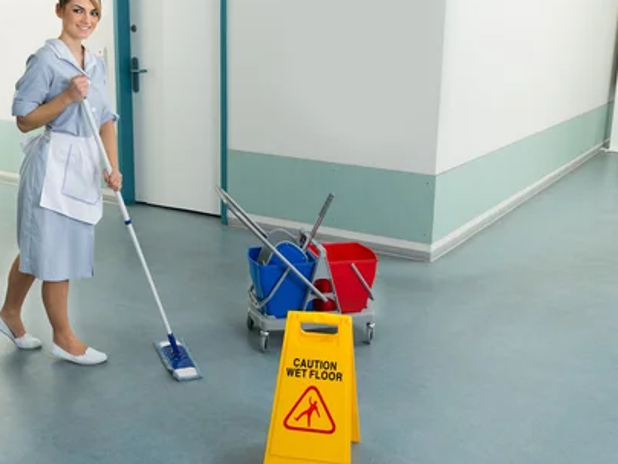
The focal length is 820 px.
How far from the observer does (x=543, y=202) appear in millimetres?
6641

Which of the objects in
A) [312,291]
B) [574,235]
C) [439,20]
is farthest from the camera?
[574,235]

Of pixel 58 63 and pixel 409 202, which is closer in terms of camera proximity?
pixel 58 63

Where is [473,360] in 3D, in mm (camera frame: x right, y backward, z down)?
(729, -3636, 570)

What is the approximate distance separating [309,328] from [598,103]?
6196 millimetres

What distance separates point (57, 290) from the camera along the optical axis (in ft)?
11.0

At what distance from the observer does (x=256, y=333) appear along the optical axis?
388cm

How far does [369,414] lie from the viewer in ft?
10.2

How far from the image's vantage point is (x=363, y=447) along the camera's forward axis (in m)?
2.87

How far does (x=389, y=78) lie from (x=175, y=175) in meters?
1.94

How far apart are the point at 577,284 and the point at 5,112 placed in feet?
15.3

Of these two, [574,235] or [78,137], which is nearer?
[78,137]

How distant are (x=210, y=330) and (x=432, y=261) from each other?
1.70 meters

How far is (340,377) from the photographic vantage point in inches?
98.5

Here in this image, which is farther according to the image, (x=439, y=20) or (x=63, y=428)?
(x=439, y=20)

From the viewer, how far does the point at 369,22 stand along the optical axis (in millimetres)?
4905

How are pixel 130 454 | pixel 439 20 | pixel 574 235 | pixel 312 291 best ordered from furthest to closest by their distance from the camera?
pixel 574 235 → pixel 439 20 → pixel 312 291 → pixel 130 454

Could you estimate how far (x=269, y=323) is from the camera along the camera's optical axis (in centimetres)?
363

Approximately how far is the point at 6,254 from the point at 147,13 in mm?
2067

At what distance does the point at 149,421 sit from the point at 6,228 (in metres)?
3.02

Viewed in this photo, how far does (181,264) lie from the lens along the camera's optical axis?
4.87 m

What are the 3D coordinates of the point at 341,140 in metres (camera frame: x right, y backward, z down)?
(0.21, -5.17, -0.58)

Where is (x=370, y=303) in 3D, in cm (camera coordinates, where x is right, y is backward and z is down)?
(29, -390, 34)
